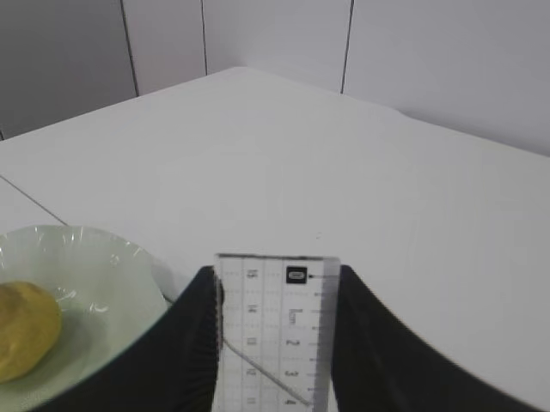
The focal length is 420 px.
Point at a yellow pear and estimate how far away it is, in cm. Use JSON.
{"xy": [26, 330], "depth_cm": 30.9}
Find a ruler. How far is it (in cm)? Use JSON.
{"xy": [277, 330], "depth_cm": 10.8}
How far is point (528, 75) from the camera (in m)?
0.662
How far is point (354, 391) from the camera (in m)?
0.085
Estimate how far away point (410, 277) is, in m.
0.437
